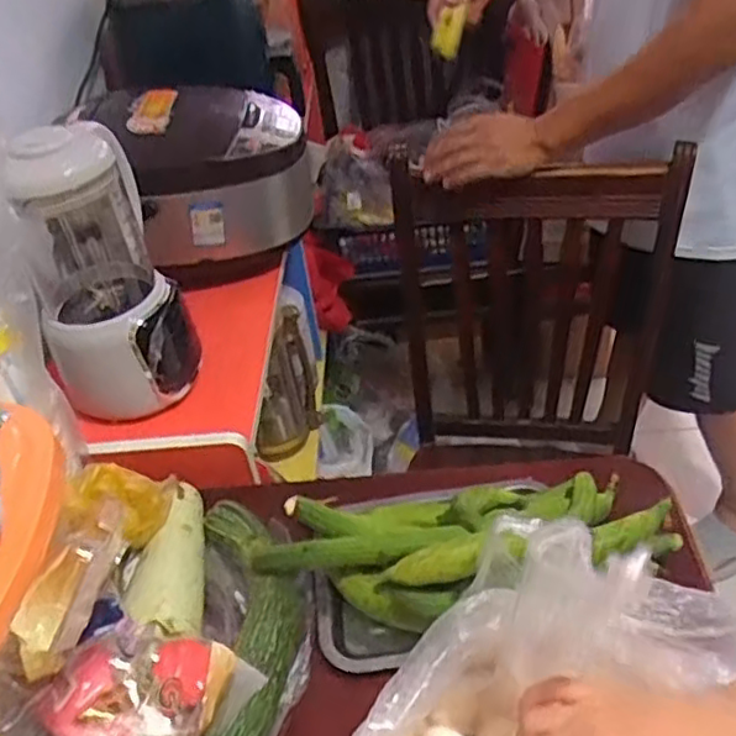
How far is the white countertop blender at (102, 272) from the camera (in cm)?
86.1
